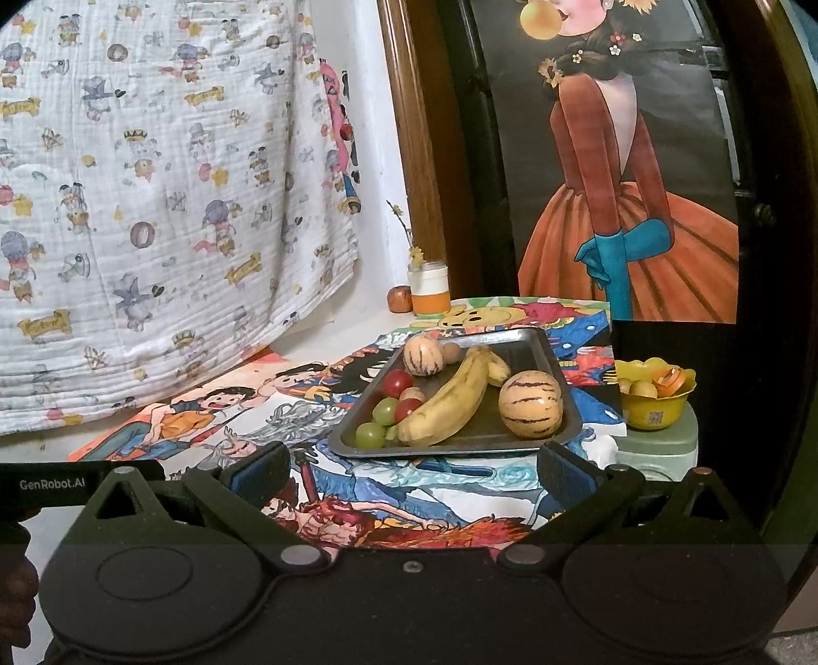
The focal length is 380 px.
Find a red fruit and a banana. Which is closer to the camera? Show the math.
Red fruit: pixel (396, 382), depth ≈ 39.1 cm
Banana: pixel (455, 402), depth ≈ 30.2 cm
Depths: 30.2 < 39.1
Closer: banana
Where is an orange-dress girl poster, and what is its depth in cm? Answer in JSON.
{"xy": [634, 245], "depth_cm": 77.2}
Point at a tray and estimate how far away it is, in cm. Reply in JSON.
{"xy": [524, 347], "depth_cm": 47.6}
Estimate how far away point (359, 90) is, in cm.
73.1
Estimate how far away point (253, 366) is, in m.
0.558
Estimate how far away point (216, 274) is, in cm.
47.2
